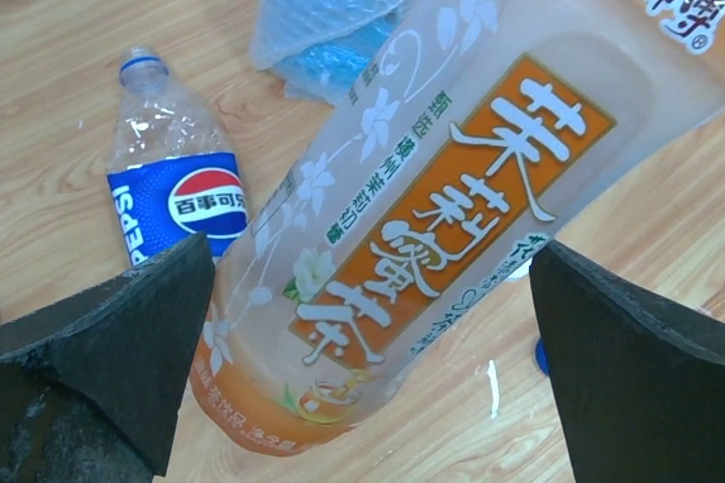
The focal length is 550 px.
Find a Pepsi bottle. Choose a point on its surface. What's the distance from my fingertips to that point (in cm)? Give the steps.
Where the fingertips would meet: at (371, 249), depth ≈ 14.9 cm
Pepsi bottle: at (171, 172), depth ≈ 33.2 cm
Forward = object depth - fingertip depth = 33.2 - 14.9 = 18.3 cm
Right of the fingertips ≈ -12.3 cm
Down from the fingertips ≈ -2.5 cm
Distance = sqrt(forward^2 + right^2 + down^2) = sqrt(18.3^2 + (-12.3)^2 + (-2.5)^2) = 22.2 cm
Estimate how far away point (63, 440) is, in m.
0.077
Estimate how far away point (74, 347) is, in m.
0.080
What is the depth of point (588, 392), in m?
0.109
